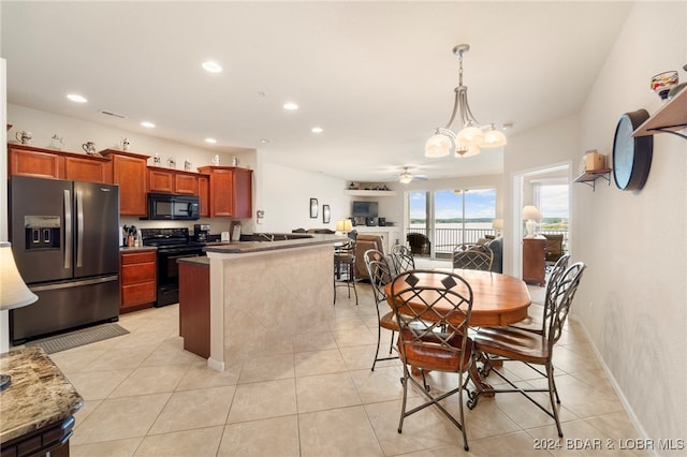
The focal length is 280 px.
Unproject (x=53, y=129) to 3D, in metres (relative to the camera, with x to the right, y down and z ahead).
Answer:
(-3.79, -1.30, 3.69)

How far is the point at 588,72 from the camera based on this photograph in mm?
2668

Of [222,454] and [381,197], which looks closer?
[222,454]

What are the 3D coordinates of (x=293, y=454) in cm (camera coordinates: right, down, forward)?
(-27, 124, 154)

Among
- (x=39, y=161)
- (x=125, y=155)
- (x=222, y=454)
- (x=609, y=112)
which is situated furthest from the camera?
(x=125, y=155)

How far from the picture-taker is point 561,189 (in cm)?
749

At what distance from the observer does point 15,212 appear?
9.39 feet

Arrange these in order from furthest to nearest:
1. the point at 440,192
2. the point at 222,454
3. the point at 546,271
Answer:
the point at 440,192 > the point at 546,271 > the point at 222,454

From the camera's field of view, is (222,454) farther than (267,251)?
No

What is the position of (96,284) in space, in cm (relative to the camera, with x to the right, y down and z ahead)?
(-300, 68, 343)

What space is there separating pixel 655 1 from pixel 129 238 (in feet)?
19.1

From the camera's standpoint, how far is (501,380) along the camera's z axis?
225 centimetres

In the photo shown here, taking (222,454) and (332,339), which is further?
(332,339)

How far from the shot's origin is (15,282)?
1030 millimetres

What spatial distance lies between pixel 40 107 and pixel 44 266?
2024 millimetres

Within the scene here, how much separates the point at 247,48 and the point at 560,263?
120 inches

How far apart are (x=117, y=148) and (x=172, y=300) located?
8.04 ft

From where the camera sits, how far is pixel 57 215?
10.2ft

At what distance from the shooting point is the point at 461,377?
5.39ft

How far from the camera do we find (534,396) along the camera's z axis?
6.70 feet

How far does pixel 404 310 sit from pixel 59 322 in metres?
3.82

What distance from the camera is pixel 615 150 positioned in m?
2.06

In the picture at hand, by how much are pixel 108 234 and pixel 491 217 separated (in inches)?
362
